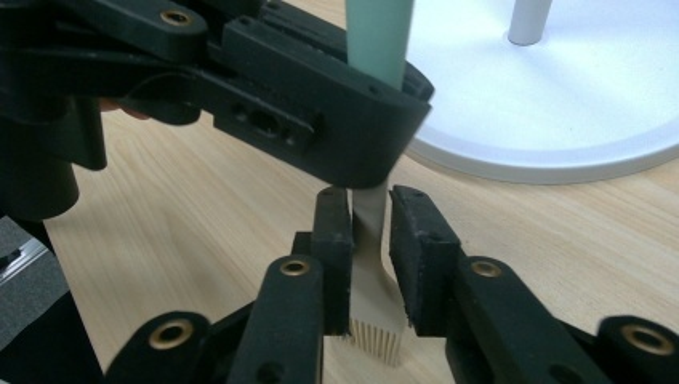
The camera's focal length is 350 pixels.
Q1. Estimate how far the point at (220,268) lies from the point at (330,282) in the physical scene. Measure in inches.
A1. About 4.5 inches

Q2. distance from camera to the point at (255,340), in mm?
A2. About 61 millimeters

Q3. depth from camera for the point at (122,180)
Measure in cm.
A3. About 24.3 centimeters

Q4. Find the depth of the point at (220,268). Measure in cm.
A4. About 18.4 centimeters

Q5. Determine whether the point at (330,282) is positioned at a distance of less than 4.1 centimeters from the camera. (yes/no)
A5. No

